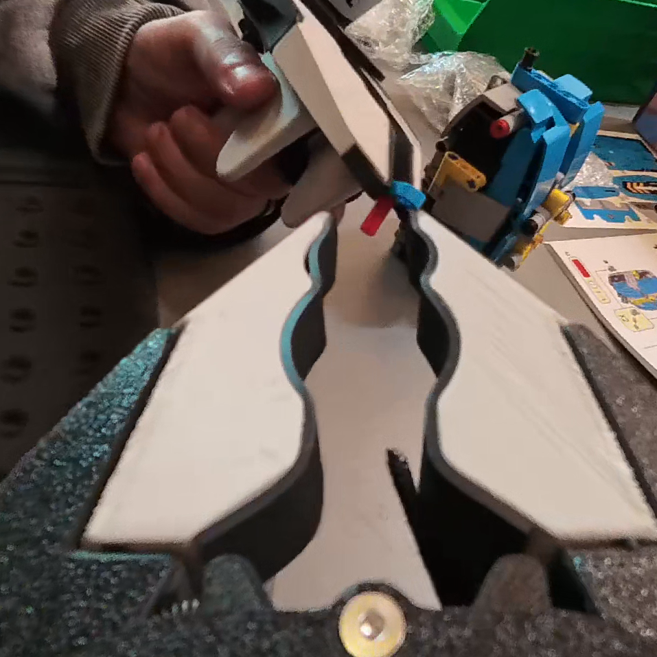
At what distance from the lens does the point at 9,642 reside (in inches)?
2.40

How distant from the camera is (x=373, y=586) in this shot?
209 mm

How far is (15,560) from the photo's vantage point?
2.65 inches

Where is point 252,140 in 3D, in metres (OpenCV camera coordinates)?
(-0.024, -0.064, 0.183)

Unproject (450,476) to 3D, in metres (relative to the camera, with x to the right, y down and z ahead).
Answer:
(0.016, 0.018, 0.071)

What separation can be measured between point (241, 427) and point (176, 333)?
2.5cm

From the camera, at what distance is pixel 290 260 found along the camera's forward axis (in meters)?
0.11

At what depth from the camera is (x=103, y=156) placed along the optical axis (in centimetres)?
27.7

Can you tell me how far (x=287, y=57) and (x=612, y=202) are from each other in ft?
1.14

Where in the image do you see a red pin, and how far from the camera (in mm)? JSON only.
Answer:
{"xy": [375, 217], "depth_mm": 150}

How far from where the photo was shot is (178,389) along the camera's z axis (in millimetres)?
86

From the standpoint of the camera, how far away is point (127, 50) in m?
0.24

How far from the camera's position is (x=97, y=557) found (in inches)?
2.65
